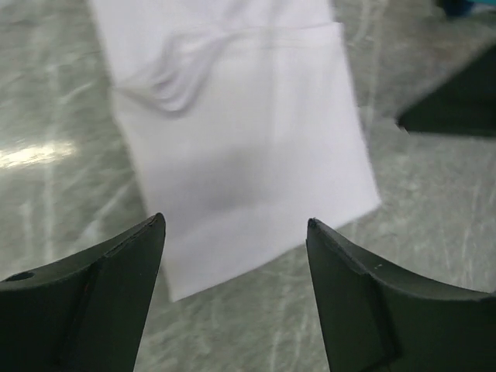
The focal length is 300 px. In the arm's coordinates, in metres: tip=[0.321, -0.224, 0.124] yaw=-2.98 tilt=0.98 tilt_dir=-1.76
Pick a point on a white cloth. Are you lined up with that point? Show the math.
White cloth: pixel (235, 110)
Spot straight below the gripper: (179, 210)
Offset right in the image ≈ 0.047 m
Offset up in the image ≈ 0.087 m
Image right, in the arm's axes = (cos(yaw), sin(yaw)) = (cos(-2.98), sin(-2.98)) = (-0.987, -0.161)
Image up, in the arm's axes = (-sin(yaw), cos(yaw)) = (0.161, -0.987)
Move = offset right × image right + offset up × image up = 0.047 × (-0.987, -0.161) + 0.087 × (0.161, -0.987) = (-0.032, -0.093) m
Goal = tip + move = (0.321, -0.224) + (-0.032, -0.093) = (0.289, -0.317) m
Distance to move = √((-0.032)² + (-0.093)²) = 0.098 m
Lined up (within 0.02 m)? 0.098 ≥ 0.02, so no
